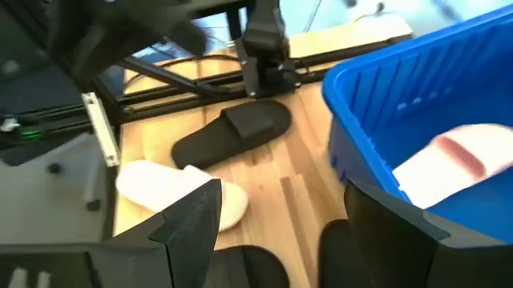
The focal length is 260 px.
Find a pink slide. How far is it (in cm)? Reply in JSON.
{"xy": [467, 154], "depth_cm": 42.2}
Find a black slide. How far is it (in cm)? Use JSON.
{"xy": [250, 123], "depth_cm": 51.3}
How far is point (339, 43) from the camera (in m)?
0.69
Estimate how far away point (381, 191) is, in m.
0.09
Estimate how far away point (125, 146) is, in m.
0.57
